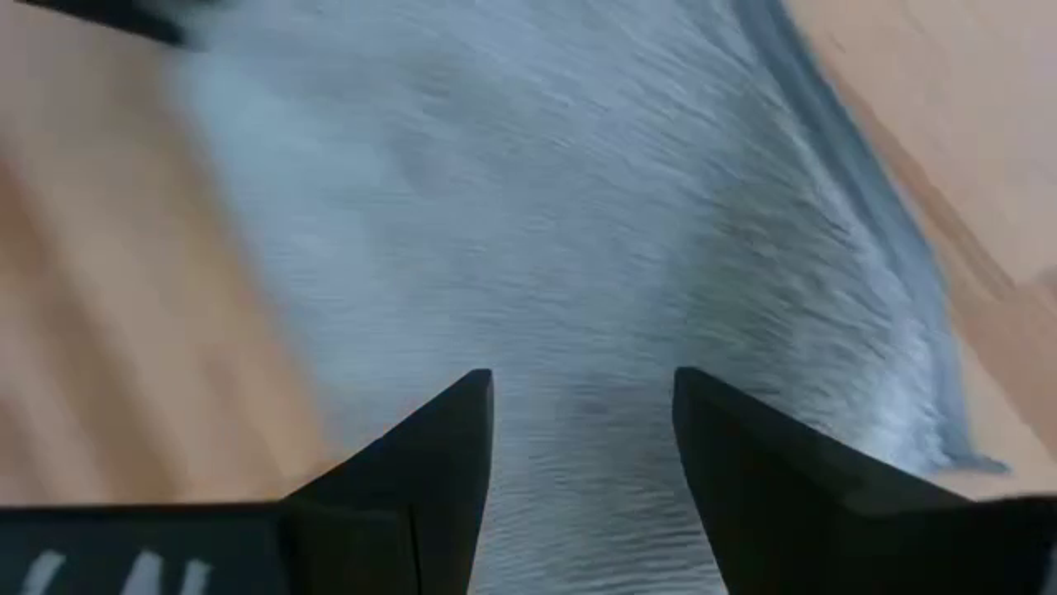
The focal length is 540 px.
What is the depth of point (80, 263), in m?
0.20
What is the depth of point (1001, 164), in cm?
10.6
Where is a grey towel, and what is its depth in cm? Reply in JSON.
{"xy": [559, 195], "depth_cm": 13.7}
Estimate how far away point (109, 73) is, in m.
0.19
